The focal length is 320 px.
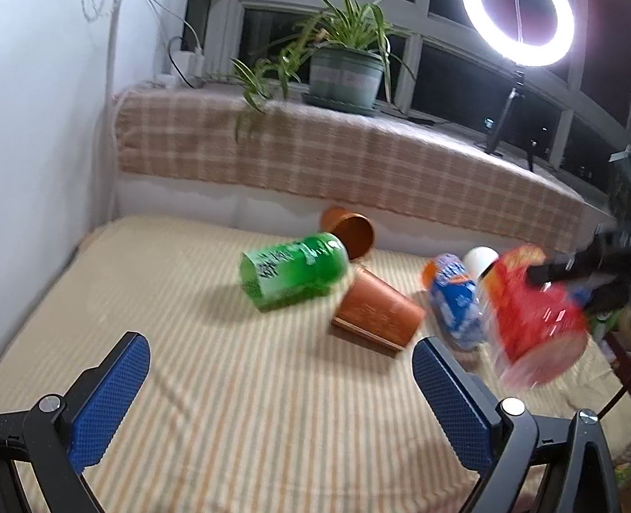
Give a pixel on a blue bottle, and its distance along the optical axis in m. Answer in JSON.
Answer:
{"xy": [455, 300], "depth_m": 0.348}

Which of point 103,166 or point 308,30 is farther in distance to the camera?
point 103,166

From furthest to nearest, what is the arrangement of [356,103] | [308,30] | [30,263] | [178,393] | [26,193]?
[356,103]
[308,30]
[30,263]
[26,193]
[178,393]

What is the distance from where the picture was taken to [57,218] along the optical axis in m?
0.330

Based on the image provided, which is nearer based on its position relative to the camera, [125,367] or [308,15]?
[125,367]

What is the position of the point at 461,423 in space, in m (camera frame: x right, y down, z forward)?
(0.043, 0.047, 0.075)

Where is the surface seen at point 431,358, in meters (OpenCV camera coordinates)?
(0.040, 0.034, 0.099)

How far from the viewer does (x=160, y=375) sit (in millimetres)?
237

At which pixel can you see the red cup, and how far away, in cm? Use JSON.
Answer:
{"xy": [535, 312], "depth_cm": 18.3}

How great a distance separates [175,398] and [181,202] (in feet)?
1.142

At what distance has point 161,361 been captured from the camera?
9.82 inches

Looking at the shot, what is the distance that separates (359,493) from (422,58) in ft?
4.245

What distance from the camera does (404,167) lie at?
0.467 m

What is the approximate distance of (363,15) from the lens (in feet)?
1.461

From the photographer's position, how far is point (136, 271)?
0.343m

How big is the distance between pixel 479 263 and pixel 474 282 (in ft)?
0.219

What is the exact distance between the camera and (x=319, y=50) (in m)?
0.467

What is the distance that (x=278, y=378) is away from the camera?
269mm

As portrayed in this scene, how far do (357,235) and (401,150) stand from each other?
14.6 centimetres
